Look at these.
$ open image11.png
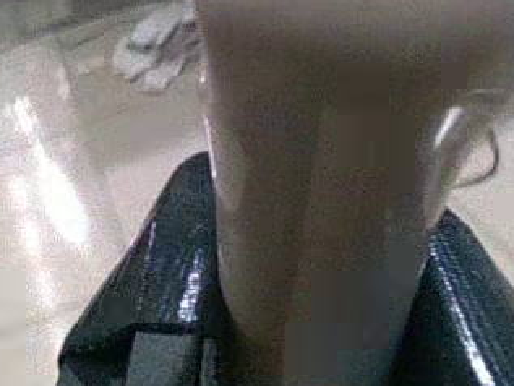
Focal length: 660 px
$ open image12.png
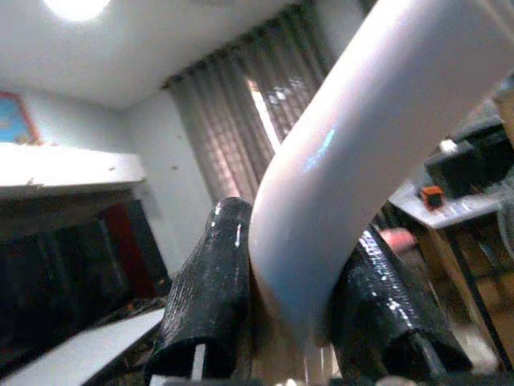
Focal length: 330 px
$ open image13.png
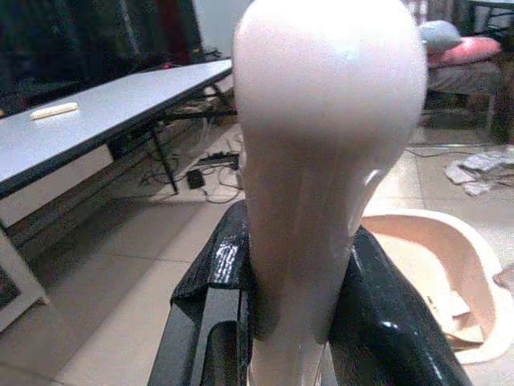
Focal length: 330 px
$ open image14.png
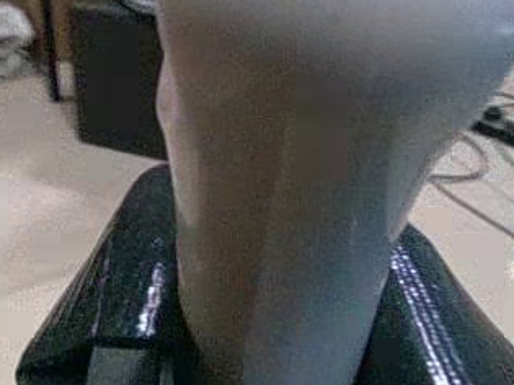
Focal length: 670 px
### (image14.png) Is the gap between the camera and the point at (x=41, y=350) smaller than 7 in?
yes

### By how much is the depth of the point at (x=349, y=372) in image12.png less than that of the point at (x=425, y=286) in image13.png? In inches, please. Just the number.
16.2

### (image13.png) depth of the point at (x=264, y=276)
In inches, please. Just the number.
2.5

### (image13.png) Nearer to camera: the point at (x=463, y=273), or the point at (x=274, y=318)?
point at (x=274, y=318)

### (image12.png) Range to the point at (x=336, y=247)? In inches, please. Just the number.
2.4

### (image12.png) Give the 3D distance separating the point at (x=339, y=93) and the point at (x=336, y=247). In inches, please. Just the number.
1.1

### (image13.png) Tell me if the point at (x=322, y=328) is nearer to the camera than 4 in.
yes

